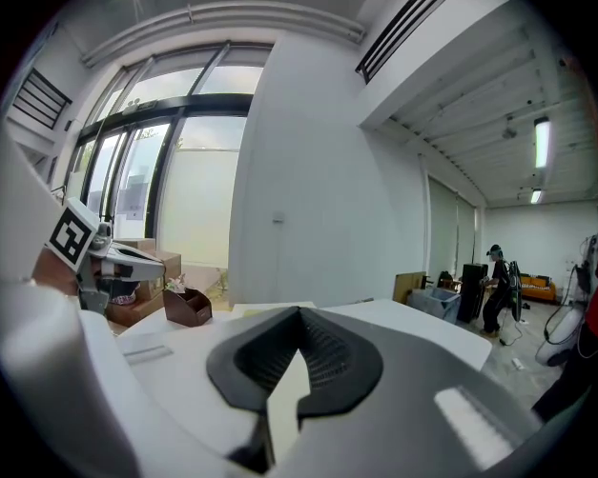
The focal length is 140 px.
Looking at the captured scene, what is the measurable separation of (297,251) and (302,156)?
0.838 meters

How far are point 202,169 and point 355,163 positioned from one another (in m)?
1.609

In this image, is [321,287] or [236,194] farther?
[321,287]

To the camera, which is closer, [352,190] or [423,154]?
[352,190]

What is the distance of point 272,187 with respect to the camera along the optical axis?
3.670 ft

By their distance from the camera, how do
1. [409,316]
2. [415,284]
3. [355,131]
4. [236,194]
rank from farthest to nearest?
[415,284], [355,131], [236,194], [409,316]

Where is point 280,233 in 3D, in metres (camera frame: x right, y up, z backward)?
(-0.145, 0.042, -1.140)

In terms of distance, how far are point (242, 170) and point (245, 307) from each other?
0.997 meters

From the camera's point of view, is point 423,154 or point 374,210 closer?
point 374,210

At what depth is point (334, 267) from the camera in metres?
1.247

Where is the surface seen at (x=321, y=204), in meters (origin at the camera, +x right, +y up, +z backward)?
(0.198, 0.301, -1.214)

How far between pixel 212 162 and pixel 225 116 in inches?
25.53

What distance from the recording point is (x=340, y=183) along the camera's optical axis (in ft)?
4.112

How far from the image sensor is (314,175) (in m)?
1.196

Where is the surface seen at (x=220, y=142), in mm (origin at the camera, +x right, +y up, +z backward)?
(-888, 1095, -1331)

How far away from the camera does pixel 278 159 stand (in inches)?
44.21

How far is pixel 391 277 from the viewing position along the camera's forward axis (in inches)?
55.88

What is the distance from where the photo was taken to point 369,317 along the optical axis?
1.799 ft

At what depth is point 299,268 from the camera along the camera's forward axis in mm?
1175

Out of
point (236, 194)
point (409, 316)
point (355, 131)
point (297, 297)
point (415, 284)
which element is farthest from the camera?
point (415, 284)

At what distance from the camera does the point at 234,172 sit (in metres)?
1.377

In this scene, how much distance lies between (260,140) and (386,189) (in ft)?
4.484

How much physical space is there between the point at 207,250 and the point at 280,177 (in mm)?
1035
